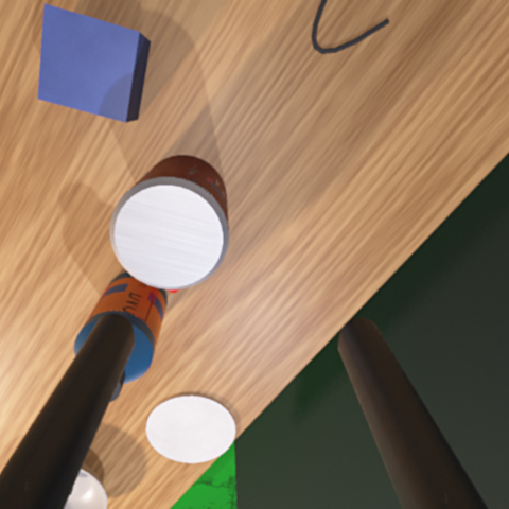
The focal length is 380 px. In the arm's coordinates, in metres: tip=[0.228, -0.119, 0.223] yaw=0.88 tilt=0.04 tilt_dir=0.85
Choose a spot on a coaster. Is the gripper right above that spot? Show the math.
Coaster: at (191, 427)
Spot straight below the gripper: (227, 194)
Error right in the image ≈ -0.041 m
Error up in the image ≈ -0.269 m
Image right, in the arm's axes = (cos(yaw), sin(yaw)) = (cos(0.88), sin(0.88)) = (0.637, 0.771)
Image up, in the arm's axes = (-sin(yaw), cos(yaw)) = (-0.771, 0.637)
Move = error right * image right + error up * image up = -0.041 * (0.637, 0.771) + (-0.269) * (-0.771, 0.637) = (0.181, -0.203) m
New position = tip + move = (0.228, -0.119) + (0.181, -0.203) = (0.409, -0.322) m
Length of the move = sqrt(0.181^2 + (-0.203)^2) = 0.272 m
Lined up (within 0.02 m)? 0.272 >= 0.02, so no
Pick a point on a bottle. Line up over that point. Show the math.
Bottle: at (142, 316)
Spot straight below the gripper: (227, 194)
Error right in the image ≈ -0.067 m
Error up in the image ≈ -0.082 m
Image right, in the arm's axes = (cos(yaw), sin(yaw)) = (cos(0.88), sin(0.88)) = (0.637, 0.771)
Image up, in the arm's axes = (-sin(yaw), cos(yaw)) = (-0.771, 0.637)
Move = error right * image right + error up * image up = -0.067 * (0.637, 0.771) + (-0.082) * (-0.771, 0.637) = (0.021, -0.104) m
New position = tip + move = (0.228, -0.119) + (0.021, -0.104) = (0.249, -0.223) m
Length of the move = sqrt(0.021^2 + (-0.104)^2) = 0.106 m
Already lined up (within 0.02 m)? 0.106 >= 0.02, so no
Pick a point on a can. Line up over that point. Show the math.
Can: at (173, 224)
Spot straight below the gripper: (227, 194)
Error right in the image ≈ -0.034 m
Error up in the image ≈ 0.007 m, ignoring height (the point only appears below the landing spot because of the viewpoint)
Image right, in the arm's axes = (cos(yaw), sin(yaw)) = (cos(0.88), sin(0.88)) = (0.637, 0.771)
Image up, in the arm's axes = (-sin(yaw), cos(yaw)) = (-0.771, 0.637)
Move = error right * image right + error up * image up = -0.034 * (0.637, 0.771) + 0.007 * (-0.771, 0.637) = (-0.027, -0.022) m
New position = tip + move = (0.228, -0.119) + (-0.027, -0.022) = (0.201, -0.141) m
Length of the move = sqrt((-0.027)^2 + (-0.022)^2) = 0.035 m
Already lined up (within 0.02 m)? 0.035 >= 0.02, so no
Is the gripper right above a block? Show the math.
Block: at (91, 65)
Spot straight below the gripper: (227, 194)
Error right in the image ≈ -0.092 m
Error up in the image ≈ 0.098 m
Image right, in the arm's axes = (cos(yaw), sin(yaw)) = (cos(0.88), sin(0.88)) = (0.637, 0.771)
Image up, in the arm's axes = (-sin(yaw), cos(yaw)) = (-0.771, 0.637)
Move = error right * image right + error up * image up = -0.092 * (0.637, 0.771) + 0.098 * (-0.771, 0.637) = (-0.134, -0.009) m
New position = tip + move = (0.228, -0.119) + (-0.134, -0.009) = (0.094, -0.128) m
Length of the move = sqrt((-0.134)^2 + (-0.009)^2) = 0.134 m
Lined up (within 0.02 m)? 0.134 >= 0.02, so no
